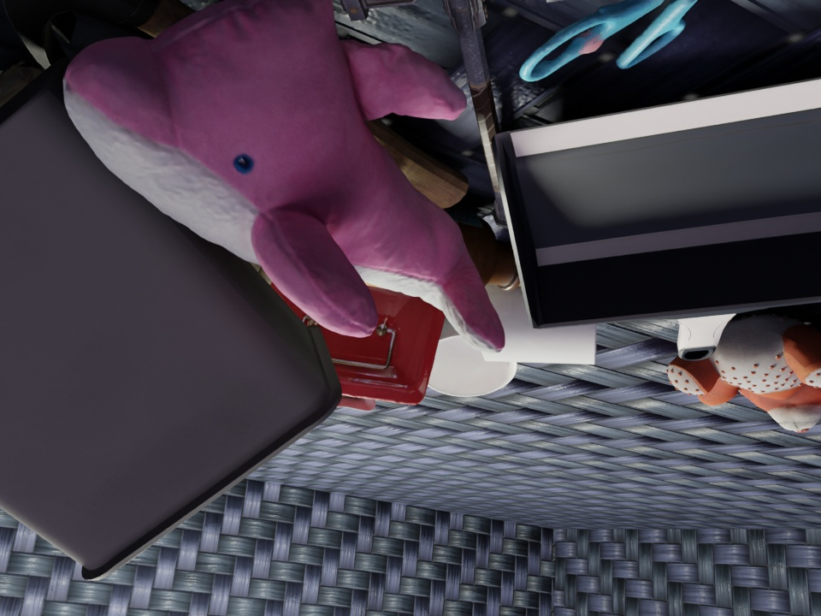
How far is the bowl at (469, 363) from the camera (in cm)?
82.3
